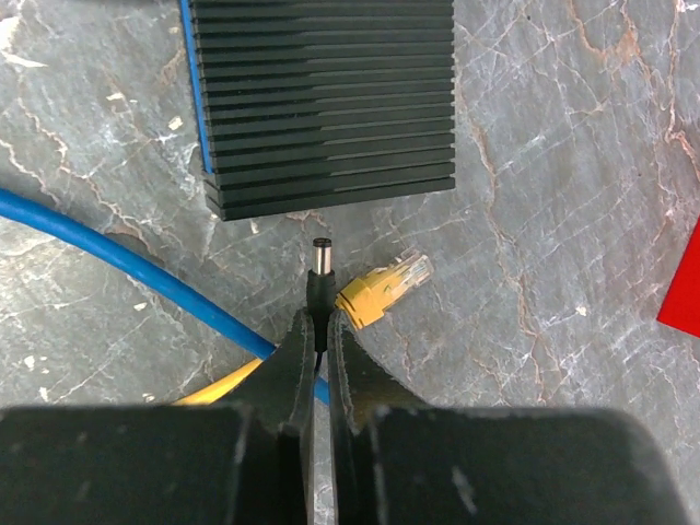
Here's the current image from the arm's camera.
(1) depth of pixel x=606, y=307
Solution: Depth: 21.5 centimeters.
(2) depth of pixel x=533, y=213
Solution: Depth: 18.3 centimeters.
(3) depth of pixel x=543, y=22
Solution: Depth: 16.2 centimeters.
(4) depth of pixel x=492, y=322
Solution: Depth: 19.1 centimeters.
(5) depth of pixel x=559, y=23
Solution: Depth: 16.5 centimeters.
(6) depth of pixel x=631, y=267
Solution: Depth: 21.4 centimeters.
